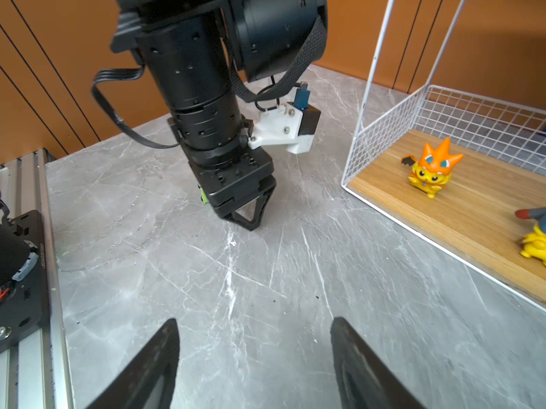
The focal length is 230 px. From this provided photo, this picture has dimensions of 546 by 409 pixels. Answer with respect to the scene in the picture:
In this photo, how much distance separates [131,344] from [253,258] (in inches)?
5.86

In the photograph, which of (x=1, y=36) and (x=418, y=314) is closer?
(x=418, y=314)

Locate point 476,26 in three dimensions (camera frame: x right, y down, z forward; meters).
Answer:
(0.367, -0.303, 0.440)

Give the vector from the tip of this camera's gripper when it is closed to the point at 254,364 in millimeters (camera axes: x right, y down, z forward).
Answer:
(-9, 89, 118)

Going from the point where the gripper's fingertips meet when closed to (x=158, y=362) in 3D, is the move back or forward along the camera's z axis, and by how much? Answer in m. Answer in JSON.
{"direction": "back", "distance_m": 0.022}

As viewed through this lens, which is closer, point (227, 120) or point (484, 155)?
point (227, 120)

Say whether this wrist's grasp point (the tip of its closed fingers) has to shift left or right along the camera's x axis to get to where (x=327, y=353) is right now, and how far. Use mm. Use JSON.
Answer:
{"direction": "right", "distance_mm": 58}

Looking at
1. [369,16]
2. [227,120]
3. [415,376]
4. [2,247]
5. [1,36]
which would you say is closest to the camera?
[227,120]

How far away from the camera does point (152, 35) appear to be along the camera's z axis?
13.0 cm

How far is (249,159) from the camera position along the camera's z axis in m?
0.21

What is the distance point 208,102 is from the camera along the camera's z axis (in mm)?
165

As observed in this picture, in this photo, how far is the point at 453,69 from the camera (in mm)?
496

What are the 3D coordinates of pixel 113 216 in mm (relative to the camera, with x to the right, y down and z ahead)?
(-243, 18, 331)

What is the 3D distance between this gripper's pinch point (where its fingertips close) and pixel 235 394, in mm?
150

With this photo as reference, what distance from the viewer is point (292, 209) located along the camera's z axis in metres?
0.33

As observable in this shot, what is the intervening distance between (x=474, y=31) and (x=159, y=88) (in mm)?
578

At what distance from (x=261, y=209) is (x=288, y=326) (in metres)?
0.11

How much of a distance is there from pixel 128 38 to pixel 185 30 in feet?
0.12

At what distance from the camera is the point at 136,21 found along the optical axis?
0.13 meters

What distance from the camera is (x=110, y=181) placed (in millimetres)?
382

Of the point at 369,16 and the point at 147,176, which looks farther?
the point at 369,16

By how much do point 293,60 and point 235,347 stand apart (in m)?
0.24

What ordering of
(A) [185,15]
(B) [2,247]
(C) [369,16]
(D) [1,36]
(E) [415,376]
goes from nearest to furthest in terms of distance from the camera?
1. (A) [185,15]
2. (E) [415,376]
3. (B) [2,247]
4. (D) [1,36]
5. (C) [369,16]

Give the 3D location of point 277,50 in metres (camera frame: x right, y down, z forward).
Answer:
(0.002, -0.097, 0.152)

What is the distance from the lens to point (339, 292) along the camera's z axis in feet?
0.83

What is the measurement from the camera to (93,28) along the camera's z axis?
1.371 feet

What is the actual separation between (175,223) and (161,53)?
8.94 inches
